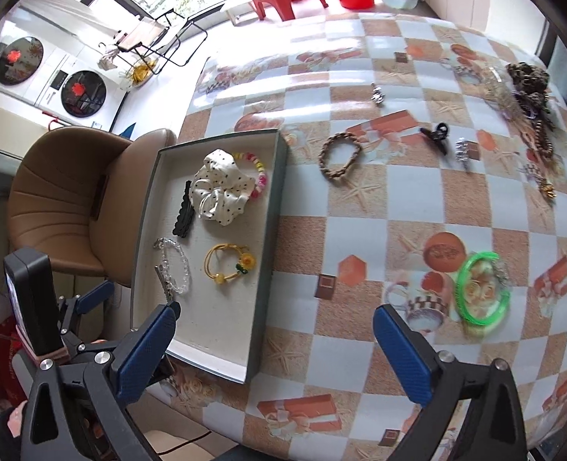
In the actual world, the spot at pixel [322, 208] is how far from the metal clip near [163, 283]? Measure in centimetres. Number only.
23.7
In the actual world, the black hair clip near [184, 216] is how far from the shallow white tray near [219, 346]? Measure in centimetres. Number only.
18.2
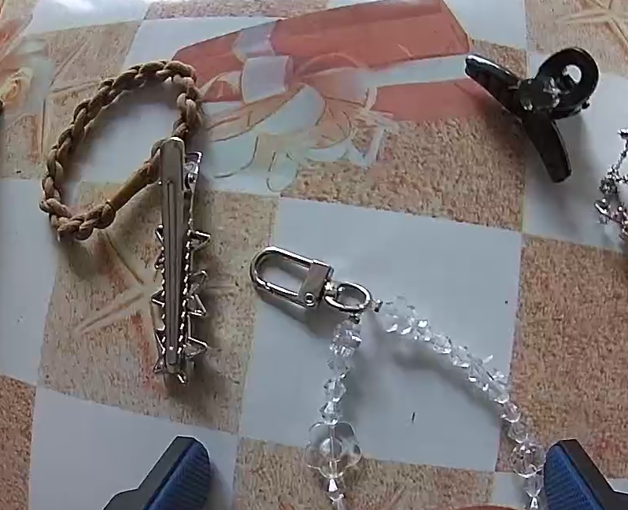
In the actual world, the spot at pixel [127, 467] is how far from the spot at pixel [9, 268]? Measure in centimetres. Number only.
7.5
In the actual world, the spot at pixel [100, 210] is how far from the spot at pixel [162, 373]? Measure in centimetres. Number only.
4.9
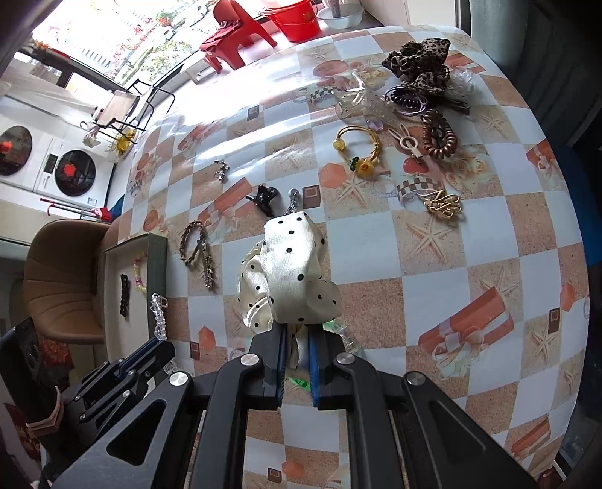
In the actual world, the gold brooch near [442, 203] is how far from the cream polka-dot scrunchie near [294, 278]? Measure in centimetres. Number only.
17.9
In the actual world, the spot at pixel [114, 296] is how far from the spot at pixel [281, 242]? Measure in centimetres. Number only.
48.2
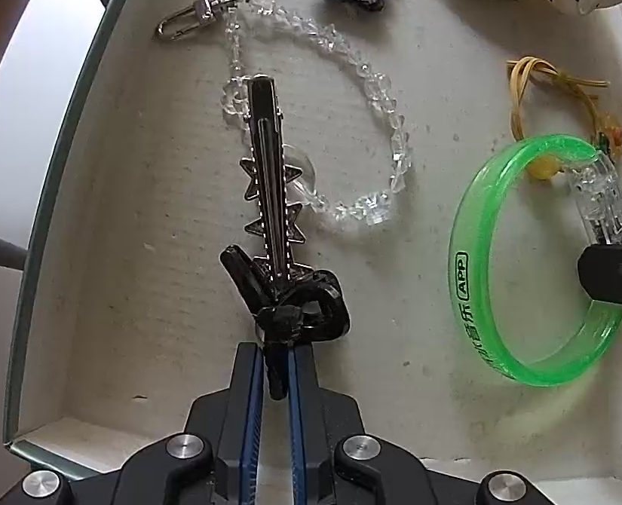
In the actual world, the shallow white tray near [92, 204] is how far from the dark star-studded hair clip near [273, 204]? Measure in centimetres. Number only.
5.4
In the actual world, the spot at pixel [455, 299] is how far from the spot at pixel [97, 339]? Measure in centimetres. Number only.
10.6
